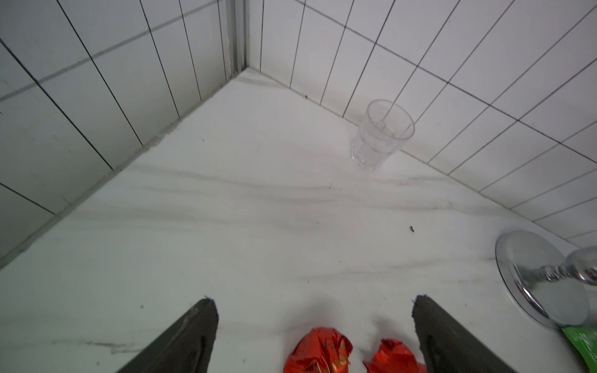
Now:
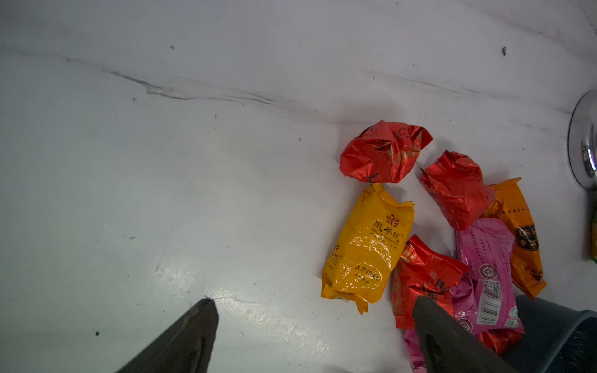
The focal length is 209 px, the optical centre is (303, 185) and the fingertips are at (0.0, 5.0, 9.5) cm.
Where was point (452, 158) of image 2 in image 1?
[389, 346]
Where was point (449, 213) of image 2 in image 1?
out of view
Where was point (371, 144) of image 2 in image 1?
[299, 365]
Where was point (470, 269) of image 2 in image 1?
out of view
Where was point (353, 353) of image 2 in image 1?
out of view
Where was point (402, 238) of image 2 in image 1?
out of view
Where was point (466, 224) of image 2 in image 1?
out of view
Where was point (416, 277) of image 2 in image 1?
out of view
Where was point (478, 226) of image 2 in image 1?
out of view
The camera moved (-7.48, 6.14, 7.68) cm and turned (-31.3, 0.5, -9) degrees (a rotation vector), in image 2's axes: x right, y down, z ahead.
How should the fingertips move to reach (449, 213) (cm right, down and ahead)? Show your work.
Same point in image 1: out of view, so can't triangulate
Depth ~ 22.3 cm
Right of the camera ~ 15.6 cm
Down from the camera ~ 2.8 cm
From the fingertips = (right, down, depth) - fingertips = (15.6, 2.8, 22.3) - (0.0, 5.0, 9.5) = (15.6, -2.2, 12.8) cm
Between the fingers? no
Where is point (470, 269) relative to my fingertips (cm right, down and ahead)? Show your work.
Same point in image 1: out of view, so can't triangulate
Depth ~ 22.8 cm
Right of the camera ~ 18.3 cm
Down from the camera ~ 8.6 cm
From the fingertips = (right, down, depth) - fingertips = (18.3, 8.6, 22.8) - (0.0, 5.0, 9.5) = (18.3, 3.6, 13.3) cm
Between the fingers? no
